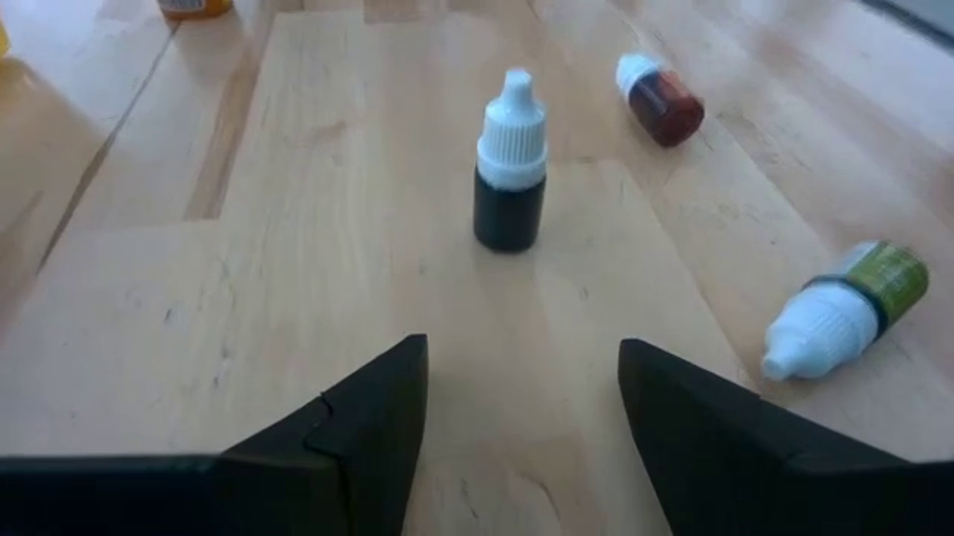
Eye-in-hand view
Operator: How far above or below the gripper's pointing line does the red-brown dropper bottle near x=659, y=101 sit in the in-hand camera?
Robot: 2.1 in up
Operator: Which is nearer to the fingertips of the gripper, the upright dark dropper bottle near x=510, y=166 or the green-labelled dropper bottle near x=842, y=304?
Robot: the upright dark dropper bottle
Operator: State the lateral offset of the red-brown dropper bottle near x=659, y=101 with respect to the gripper tips.
Robot: 2.0 in right
Operator: Project the fingertip-to-red-brown dropper bottle near x=659, y=101 vector onto the approach axis: how long is it?
Robot: 3.1 in
